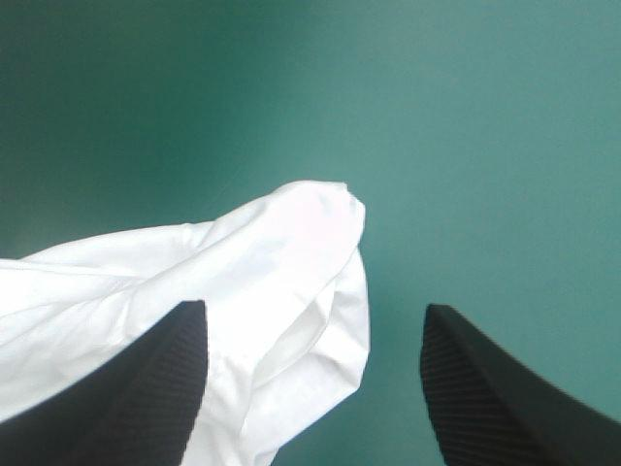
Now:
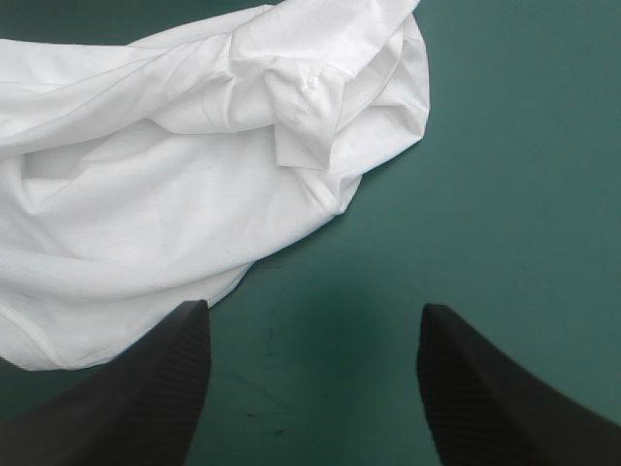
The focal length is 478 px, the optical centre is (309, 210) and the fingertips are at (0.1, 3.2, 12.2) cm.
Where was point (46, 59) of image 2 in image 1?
out of view
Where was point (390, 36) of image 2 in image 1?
[318, 293]
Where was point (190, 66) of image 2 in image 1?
[80, 337]
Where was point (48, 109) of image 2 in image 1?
out of view
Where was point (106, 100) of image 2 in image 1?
out of view
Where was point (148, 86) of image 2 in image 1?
[36, 349]
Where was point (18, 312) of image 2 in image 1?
out of view
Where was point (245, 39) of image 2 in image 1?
[143, 309]
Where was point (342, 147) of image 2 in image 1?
[264, 401]
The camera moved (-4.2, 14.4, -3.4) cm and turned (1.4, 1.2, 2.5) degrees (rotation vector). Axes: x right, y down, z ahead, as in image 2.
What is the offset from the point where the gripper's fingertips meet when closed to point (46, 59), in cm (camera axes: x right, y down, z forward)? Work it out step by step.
In image 1: out of view, so can't triangulate
Depth by eye ≈ 29.0 cm
Right of the camera ≈ -15.8 cm
Down from the camera ≈ -9.0 cm
Offset = (right, down, depth) − fingertips = (-15.8, -9.0, 29.0) − (0.1, 3.2, 12.2) = (-15.9, -12.2, 16.8) cm
Between the fingers? no
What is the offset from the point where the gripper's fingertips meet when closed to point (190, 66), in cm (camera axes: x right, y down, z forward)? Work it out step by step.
In image 1: (80, 337)
Lens distortion: small
Corrected for the turn = (80, 337) rotated by (-1.4, -1.2, -2.5) degrees = (72, 361)
Parallax in y = 361 − 66 = 295 px
Pixels from centre = 361 − 210 = 151 px
Depth = (focal length × move down − pixels from centre × move ahead) / parallax = (478 × 14.4 − 151 × (-3.4)) / 295 = (6883.2 − (-513.4)) / 295 = 7396.6 / 295 = 25.1 cm
Right of the camera = (x − centre x) × depth / focal length = (190 − 309) × 25.1 / 478 = -6.2 cm
Down from the camera = (y − centre y) × depth / focal length = (66 − 210) × 25.1 / 478 = -7.6 cm
Offset = (right, down, depth) − fingertips = (-6.2, -7.6, 25.1) − (0.1, 3.2, 12.2) = (-6.3, -10.8, 12.9) cm
Between the fingers? no
